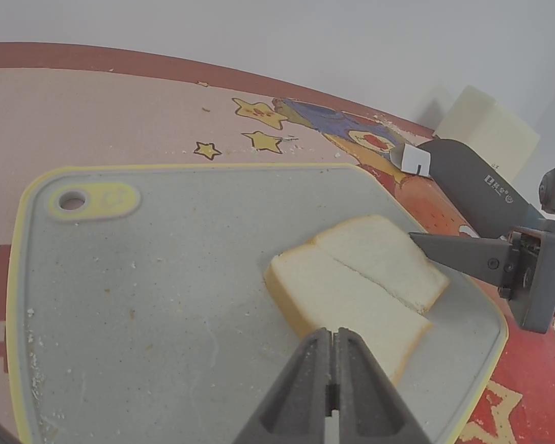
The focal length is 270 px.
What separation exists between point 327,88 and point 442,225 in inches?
13.37

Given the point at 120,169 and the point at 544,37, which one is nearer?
the point at 120,169

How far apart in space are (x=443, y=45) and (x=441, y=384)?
647 mm

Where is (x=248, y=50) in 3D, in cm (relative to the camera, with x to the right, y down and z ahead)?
(-5.0, -25.3, 35.5)

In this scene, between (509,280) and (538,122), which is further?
(538,122)

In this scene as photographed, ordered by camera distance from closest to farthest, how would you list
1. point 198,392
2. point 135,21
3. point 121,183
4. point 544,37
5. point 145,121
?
point 198,392, point 121,183, point 145,121, point 135,21, point 544,37

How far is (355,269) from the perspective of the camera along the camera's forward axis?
13.2cm

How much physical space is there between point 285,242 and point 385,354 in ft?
0.25

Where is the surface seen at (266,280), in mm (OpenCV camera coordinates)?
(-5, 26, 122)

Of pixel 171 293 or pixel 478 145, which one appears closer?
pixel 171 293

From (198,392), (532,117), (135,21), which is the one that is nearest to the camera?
(198,392)

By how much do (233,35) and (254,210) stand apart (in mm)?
315

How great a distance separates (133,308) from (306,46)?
0.43m

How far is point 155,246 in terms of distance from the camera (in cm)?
11.6

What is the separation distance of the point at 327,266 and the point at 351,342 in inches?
2.19

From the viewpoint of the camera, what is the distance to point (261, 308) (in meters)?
0.11

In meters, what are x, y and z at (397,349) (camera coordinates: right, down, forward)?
(0.046, 0.052, 0.096)

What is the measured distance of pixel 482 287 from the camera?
0.575 ft

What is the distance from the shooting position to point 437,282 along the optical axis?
14.4cm

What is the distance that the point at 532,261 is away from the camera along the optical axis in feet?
0.33

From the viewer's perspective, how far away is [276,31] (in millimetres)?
345

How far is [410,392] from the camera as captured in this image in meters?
0.10

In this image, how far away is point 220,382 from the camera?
86mm
